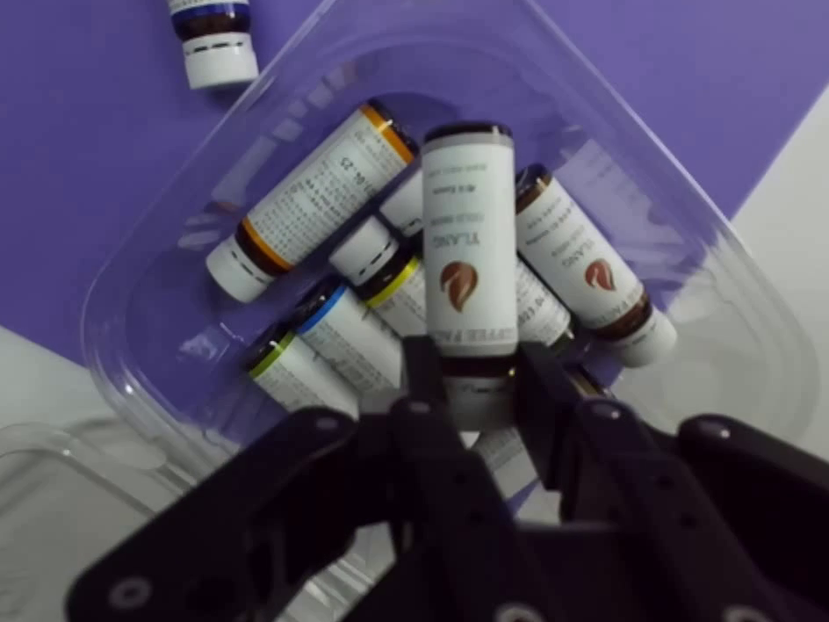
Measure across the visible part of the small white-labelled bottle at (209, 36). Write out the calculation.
Real size ≈ 2.0 cm
Edge pixels: (181, 41), (248, 31)
Size in pixels = √((248 − 181)² + (41 − 31)²) = 68 px
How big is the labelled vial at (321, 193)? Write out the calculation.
Real size ≈ 7.7 cm
Edge pixels: (221, 287), (396, 124)
Size in pixels = √((396 − 221)² + (287 − 124)²) = 239 px
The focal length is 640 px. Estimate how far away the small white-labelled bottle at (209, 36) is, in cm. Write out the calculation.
Depth = focal length × real size ÷ size in pixels = 640 × 2.0 ÷ 68 = 18.8 cm
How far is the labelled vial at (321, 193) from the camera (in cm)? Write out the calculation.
Depth = focal length × real size ÷ size in pixels = 640 × 7.7 ÷ 239 = 20.6 cm
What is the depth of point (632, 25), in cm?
21.0
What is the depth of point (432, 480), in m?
0.097
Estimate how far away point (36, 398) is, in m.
0.249
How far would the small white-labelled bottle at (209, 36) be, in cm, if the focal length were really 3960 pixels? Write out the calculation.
Depth = focal length × real size ÷ size in pixels = 3960 × 2.0 ÷ 68 = 116.5 cm
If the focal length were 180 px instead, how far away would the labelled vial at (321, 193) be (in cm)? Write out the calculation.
Depth = focal length × real size ÷ size in pixels = 180 × 7.7 ÷ 239 = 5.8 cm
